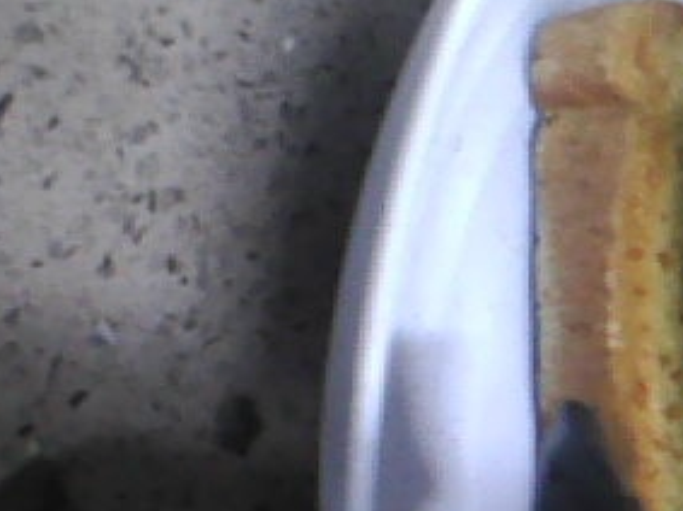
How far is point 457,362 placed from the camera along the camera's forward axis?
0.159 meters

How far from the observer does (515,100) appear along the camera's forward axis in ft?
0.519

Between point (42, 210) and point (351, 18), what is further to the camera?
point (351, 18)

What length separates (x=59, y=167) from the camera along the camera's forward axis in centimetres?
13.2

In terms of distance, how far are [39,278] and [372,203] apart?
0.126ft

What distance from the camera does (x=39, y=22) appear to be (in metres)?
0.131

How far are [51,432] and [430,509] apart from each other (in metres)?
0.052

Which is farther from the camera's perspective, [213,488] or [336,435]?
[213,488]

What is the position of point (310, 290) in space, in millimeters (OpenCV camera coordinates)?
(-4, 4, 150)

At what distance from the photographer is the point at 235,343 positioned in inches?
5.66

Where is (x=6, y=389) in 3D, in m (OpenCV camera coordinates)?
(-0.036, 0.014, 0.128)

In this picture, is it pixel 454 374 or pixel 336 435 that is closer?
pixel 336 435

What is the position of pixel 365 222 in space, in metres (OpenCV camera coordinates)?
(0.002, -0.003, 0.120)

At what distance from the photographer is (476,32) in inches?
5.92

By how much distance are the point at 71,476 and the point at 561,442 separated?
0.054m

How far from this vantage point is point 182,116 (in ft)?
0.461

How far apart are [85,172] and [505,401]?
65mm

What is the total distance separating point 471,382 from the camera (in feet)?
0.525

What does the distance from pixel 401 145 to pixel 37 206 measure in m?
0.041

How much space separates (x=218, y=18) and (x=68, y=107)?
2.3cm

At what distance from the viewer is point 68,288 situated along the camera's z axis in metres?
0.132
